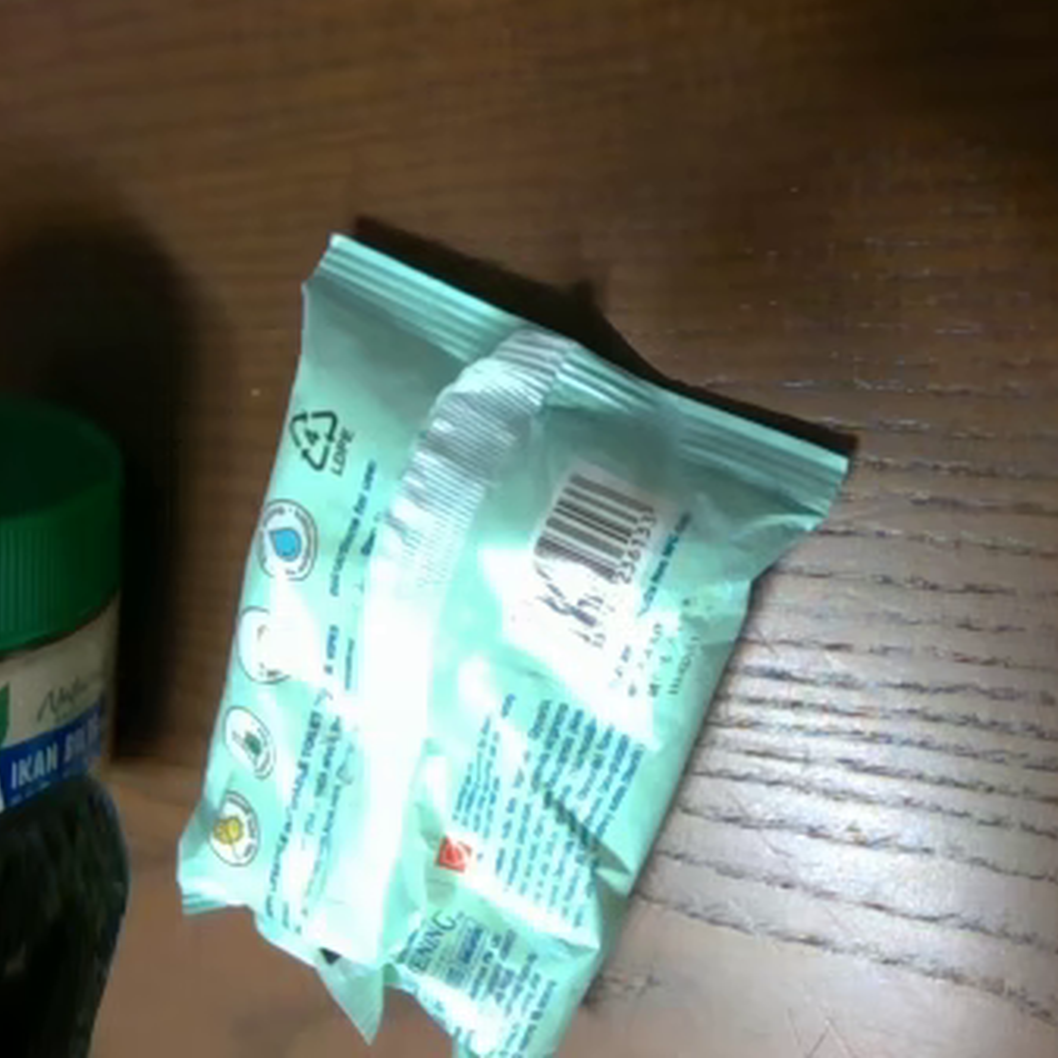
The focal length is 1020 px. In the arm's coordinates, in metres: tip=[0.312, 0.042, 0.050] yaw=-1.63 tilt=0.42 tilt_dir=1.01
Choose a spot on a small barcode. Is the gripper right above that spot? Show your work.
Small barcode: pixel (598, 535)
Where the gripper would land: (776, 631)
Offset right in the image ≈ -0.021 m
Offset up in the image ≈ 0.017 m
Image right, in the arm's axes = (cos(yaw), sin(yaw)) = (cos(-1.63), sin(-1.63)) = (-0.059, -0.998)
Image up, in the arm's axes = (-sin(yaw), cos(yaw)) = (0.998, -0.059)
Move = offset right * image right + offset up * image up = -0.021 * (-0.059, -0.998) + 0.017 * (0.998, -0.059) = (0.018, 0.020) m
New position = tip + move = (0.312, 0.042) + (0.018, 0.020) = (0.330, 0.062) m
Length of the move = sqrt(0.018^2 + 0.020^2) = 0.027 m
Lined up (within 0.02 m)? 0.027 >= 0.02, so no
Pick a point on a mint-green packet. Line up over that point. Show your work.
Mint-green packet: pixel (525, 522)
Where the gripper would land: (776, 631)
Offset right in the image ≈ -0.031 m
Offset up in the image ≈ 0.018 m
Image right, in the arm's axes = (cos(yaw), sin(yaw)) = (cos(-1.63), sin(-1.63)) = (-0.059, -0.998)
Image up, in the arm's axes = (-sin(yaw), cos(yaw)) = (0.998, -0.059)
Move = offset right * image right + offset up * image up = -0.031 * (-0.059, -0.998) + 0.018 * (0.998, -0.059) = (0.020, 0.030) m
New position = tip + move = (0.312, 0.042) + (0.020, 0.030) = (0.332, 0.072) m
Length of the move = sqrt(0.020^2 + 0.030^2) = 0.036 m
Lined up already (within 0.02 m)? 0.036 >= 0.02, so no
